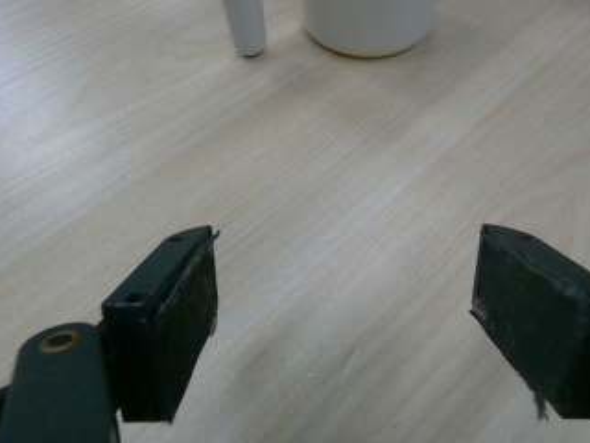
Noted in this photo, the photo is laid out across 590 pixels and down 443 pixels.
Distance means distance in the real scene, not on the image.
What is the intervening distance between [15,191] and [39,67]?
0.083 metres

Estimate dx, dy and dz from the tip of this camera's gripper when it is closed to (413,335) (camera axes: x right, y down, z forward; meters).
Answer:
(0.023, 0.029, 0.014)

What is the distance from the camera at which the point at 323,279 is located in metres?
0.139

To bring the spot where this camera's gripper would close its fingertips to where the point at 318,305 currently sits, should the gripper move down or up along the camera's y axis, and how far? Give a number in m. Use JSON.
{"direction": "down", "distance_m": 0.021}

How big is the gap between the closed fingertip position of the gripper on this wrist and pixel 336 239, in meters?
0.034

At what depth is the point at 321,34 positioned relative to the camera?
202 millimetres

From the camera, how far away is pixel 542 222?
0.478 feet

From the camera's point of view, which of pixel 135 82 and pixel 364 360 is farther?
pixel 135 82

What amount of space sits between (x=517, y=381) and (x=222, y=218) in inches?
4.46

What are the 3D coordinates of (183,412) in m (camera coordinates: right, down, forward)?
(-0.033, 0.056, 0.119)

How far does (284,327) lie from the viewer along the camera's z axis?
13.0 cm

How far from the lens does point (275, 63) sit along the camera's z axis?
205 millimetres

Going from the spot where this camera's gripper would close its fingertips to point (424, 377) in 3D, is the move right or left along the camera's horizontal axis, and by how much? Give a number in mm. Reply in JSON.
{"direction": "right", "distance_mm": 24}

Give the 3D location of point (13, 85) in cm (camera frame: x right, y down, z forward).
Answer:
(-14.0, -6.8, 20.6)

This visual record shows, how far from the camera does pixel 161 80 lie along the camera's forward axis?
20.2cm

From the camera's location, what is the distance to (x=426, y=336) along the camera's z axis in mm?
126

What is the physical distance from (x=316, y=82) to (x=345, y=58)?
2.4cm

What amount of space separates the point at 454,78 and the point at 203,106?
0.122m

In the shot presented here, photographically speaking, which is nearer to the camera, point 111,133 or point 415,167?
point 415,167

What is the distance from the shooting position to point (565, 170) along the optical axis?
0.158 metres

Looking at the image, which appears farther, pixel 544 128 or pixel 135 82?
pixel 135 82

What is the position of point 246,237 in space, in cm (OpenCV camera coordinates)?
(-1.8, 0.6, 15.0)

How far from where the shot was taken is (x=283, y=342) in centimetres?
12.8

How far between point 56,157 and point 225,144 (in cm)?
7.3

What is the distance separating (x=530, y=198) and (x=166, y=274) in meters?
0.140

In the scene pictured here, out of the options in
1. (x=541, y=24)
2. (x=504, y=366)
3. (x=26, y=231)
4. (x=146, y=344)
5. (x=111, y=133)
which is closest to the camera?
(x=146, y=344)

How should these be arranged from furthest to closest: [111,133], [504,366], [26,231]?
[111,133], [26,231], [504,366]
